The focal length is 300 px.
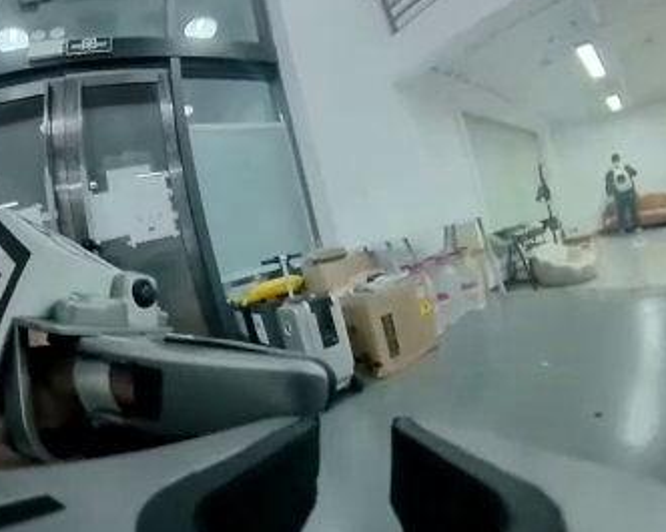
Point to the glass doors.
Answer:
(115, 195)

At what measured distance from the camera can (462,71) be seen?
332.6 centimetres

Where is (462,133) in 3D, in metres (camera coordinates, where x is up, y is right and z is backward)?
(1.777, 1.693, -3.592)

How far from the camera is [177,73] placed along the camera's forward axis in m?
2.049

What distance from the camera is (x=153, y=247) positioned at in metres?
1.970

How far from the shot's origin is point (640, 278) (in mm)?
2313

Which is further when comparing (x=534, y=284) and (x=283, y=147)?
(x=534, y=284)

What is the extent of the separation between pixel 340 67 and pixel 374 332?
2465mm

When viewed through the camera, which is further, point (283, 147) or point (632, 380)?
point (283, 147)

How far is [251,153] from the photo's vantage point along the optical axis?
2.430 meters

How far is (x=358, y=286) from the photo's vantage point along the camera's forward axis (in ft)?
5.992

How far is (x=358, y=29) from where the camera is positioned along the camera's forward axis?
2.757 meters

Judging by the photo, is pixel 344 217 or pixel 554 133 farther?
pixel 554 133

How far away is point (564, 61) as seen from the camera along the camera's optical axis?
2911 millimetres

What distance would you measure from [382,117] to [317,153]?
0.933m

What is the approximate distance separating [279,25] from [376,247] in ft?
7.449

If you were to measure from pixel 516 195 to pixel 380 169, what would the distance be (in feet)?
10.885

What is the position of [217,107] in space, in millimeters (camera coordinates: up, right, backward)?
(1343, -999, -2344)
